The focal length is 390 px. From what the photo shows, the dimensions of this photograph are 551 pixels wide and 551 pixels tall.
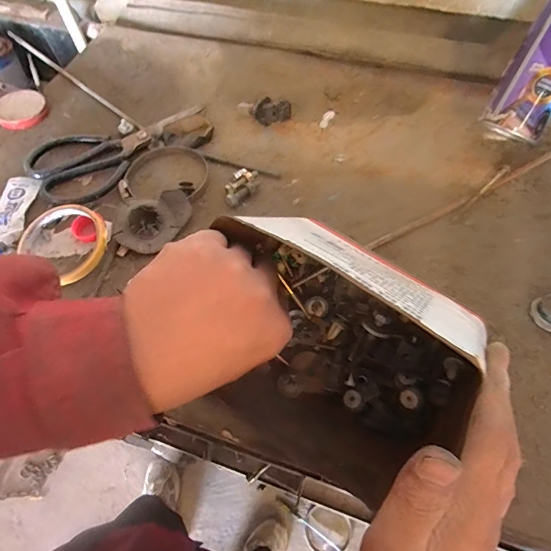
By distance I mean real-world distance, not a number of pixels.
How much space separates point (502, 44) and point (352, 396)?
1.794 ft

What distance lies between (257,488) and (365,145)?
117.7 centimetres

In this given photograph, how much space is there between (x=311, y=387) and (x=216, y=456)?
102.9cm

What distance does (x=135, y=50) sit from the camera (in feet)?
1.891

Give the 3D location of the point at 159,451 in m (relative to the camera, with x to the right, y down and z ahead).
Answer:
(-0.377, 0.572, 1.260)

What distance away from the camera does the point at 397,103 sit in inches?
19.61

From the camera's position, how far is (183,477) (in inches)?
48.98

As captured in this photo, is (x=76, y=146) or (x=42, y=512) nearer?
(x=76, y=146)

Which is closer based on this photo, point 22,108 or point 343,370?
point 343,370

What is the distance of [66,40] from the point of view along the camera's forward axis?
2.436ft

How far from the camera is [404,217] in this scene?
1.327 ft

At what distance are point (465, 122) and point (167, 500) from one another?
1.245m

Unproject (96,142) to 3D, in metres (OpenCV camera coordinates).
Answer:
(-0.215, -0.160, 0.467)

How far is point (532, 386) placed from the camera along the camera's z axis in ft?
1.040

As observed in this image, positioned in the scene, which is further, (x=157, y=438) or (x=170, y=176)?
(x=157, y=438)

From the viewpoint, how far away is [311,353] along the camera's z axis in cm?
29.4

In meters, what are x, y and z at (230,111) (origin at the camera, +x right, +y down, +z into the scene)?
(-0.058, -0.212, 0.501)

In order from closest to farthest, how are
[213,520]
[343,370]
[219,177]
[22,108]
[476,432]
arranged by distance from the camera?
[476,432] → [343,370] → [219,177] → [22,108] → [213,520]

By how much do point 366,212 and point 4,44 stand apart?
0.802m

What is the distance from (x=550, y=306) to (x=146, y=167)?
1.431 feet

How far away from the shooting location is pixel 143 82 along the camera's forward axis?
543mm

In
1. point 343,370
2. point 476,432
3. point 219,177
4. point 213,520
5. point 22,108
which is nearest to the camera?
point 476,432

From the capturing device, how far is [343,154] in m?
0.459
